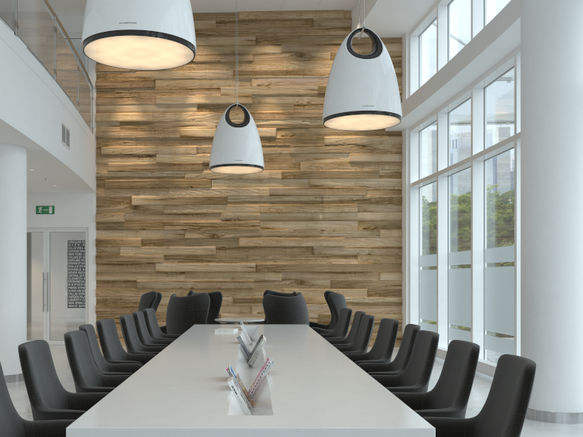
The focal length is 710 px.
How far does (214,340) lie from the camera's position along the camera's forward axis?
687cm

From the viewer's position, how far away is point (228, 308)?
14.0m

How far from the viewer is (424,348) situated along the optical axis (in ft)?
16.4

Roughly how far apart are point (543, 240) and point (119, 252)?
9.30m

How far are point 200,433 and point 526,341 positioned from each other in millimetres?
4902

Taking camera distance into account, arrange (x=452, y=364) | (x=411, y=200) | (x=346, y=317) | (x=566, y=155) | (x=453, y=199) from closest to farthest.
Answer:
(x=452, y=364) < (x=566, y=155) < (x=346, y=317) < (x=453, y=199) < (x=411, y=200)

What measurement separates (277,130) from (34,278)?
19.0ft

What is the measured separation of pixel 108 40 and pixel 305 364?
2749 mm

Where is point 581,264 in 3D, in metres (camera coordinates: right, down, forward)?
(2.70, 0.44, 6.74)

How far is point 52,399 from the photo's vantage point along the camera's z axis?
4059mm

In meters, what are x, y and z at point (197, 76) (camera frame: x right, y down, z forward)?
(-1.89, -2.85, 14.39)

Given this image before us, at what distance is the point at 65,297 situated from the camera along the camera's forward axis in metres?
14.1

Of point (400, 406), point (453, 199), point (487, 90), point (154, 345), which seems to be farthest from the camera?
point (453, 199)

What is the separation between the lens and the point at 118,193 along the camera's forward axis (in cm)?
1417

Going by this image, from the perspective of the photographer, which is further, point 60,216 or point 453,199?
point 60,216

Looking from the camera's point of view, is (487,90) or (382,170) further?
(382,170)

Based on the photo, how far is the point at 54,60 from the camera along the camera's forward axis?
408 inches

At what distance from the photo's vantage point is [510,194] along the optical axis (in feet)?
32.4

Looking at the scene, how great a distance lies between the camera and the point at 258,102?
1439cm

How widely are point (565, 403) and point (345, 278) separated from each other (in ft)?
25.2

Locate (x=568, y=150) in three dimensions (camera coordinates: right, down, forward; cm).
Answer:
(256, -62, 681)

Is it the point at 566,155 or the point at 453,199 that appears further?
the point at 453,199

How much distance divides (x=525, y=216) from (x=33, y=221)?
10.3 metres
